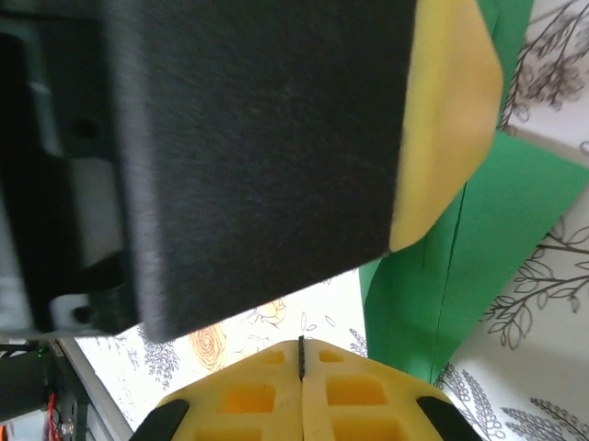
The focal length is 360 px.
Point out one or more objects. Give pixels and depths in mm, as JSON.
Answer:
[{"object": "paper", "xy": [460, 239], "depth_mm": 96}]

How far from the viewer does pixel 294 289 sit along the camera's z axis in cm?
4.6

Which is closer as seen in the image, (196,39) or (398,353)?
(196,39)

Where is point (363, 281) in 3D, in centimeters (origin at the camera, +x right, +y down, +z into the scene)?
(2.1, 2.0, 11.5)

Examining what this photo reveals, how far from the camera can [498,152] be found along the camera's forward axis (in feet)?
0.29

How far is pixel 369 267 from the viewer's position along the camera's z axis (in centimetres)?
11.3

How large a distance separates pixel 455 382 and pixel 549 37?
3.60 inches

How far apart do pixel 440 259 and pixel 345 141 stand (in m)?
0.07

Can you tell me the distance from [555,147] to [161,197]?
0.09 metres

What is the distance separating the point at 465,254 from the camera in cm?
9.6

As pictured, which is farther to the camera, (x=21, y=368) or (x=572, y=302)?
(x=21, y=368)

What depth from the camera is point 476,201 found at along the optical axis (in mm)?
93

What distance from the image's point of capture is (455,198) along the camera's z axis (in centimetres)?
9.7

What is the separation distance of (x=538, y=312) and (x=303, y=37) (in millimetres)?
87

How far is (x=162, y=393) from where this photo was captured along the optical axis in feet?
0.74

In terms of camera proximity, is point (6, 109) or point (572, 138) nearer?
point (6, 109)

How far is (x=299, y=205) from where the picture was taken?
43 mm

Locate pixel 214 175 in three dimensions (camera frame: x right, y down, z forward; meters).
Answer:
(-0.009, -0.005, 0.039)
